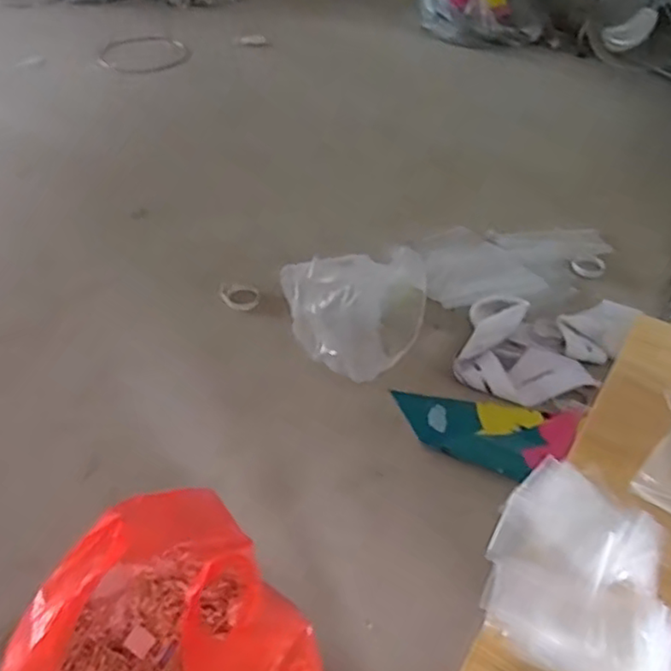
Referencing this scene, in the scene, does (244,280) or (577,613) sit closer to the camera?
(577,613)

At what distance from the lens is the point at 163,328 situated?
1.679 meters

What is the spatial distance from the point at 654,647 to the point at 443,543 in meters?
0.716

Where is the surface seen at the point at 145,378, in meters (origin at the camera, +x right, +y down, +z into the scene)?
(-0.448, 0.102, 1.529)

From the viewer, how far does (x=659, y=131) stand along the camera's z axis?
257.1cm

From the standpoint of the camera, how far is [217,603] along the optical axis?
36.83 inches

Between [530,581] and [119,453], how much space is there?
100.2cm

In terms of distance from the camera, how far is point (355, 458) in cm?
134.5

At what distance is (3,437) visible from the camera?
1.377 meters

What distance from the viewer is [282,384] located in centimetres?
147.9

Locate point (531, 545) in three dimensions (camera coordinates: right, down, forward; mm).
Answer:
(182, 195, 602)

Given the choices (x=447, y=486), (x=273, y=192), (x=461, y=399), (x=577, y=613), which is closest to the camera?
(x=577, y=613)

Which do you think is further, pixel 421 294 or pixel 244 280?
pixel 244 280

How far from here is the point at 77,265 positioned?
184.3cm

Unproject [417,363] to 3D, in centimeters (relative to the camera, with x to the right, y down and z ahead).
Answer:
(18.9, 6.4, 148.6)

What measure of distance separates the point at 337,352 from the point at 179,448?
0.398 metres

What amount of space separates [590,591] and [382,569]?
28.60 inches

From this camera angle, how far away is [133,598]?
90.3cm

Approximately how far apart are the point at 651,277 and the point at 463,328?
77.7 cm

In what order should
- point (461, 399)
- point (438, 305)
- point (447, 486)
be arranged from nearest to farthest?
1. point (447, 486)
2. point (461, 399)
3. point (438, 305)

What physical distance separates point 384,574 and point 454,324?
0.643m

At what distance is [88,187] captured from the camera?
2008 millimetres
